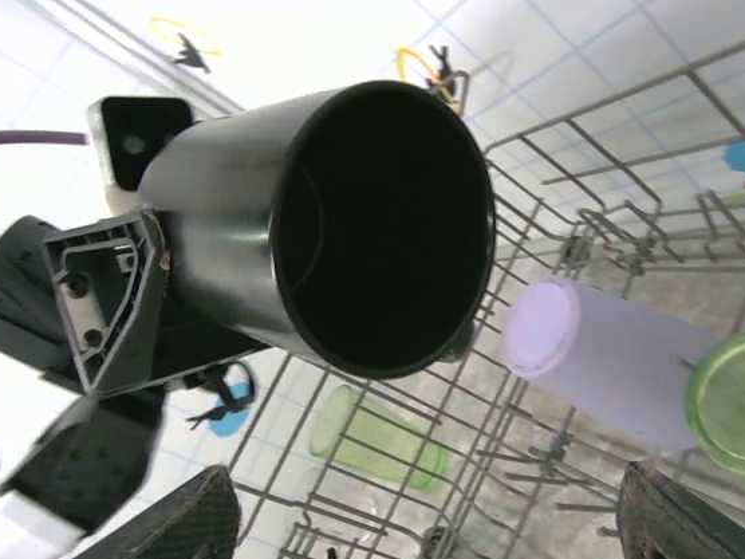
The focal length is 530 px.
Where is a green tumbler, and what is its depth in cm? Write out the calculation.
Pixel: (385, 453)
Edge pixels: (316, 415), (445, 461)
Size in pixels = √((445 - 316)² + (461 - 415)²) = 137 px
True size ≈ 15.5 cm
Depth = focal length · true size / size in pixels = 530 · 15.5 / 137 = 60.0 cm
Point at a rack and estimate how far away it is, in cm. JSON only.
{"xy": [512, 535], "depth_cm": 45.4}
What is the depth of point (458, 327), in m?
0.16
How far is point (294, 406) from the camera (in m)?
0.81
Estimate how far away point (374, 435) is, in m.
0.56
